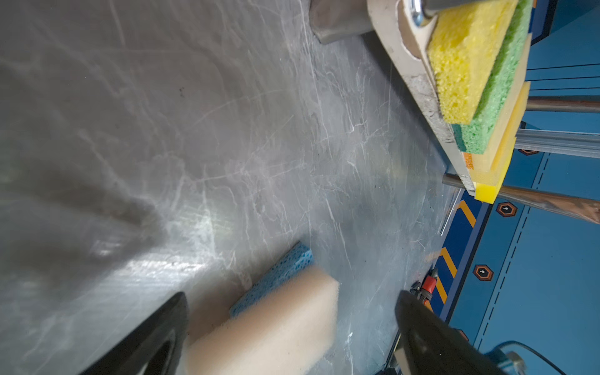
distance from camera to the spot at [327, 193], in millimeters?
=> 195mm
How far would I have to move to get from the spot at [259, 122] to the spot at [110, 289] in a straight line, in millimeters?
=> 112mm
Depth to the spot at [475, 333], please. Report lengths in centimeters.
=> 61.2cm
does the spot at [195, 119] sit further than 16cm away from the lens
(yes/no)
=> No
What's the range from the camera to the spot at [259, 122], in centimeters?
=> 13.1cm
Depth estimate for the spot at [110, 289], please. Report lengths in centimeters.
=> 10.2cm
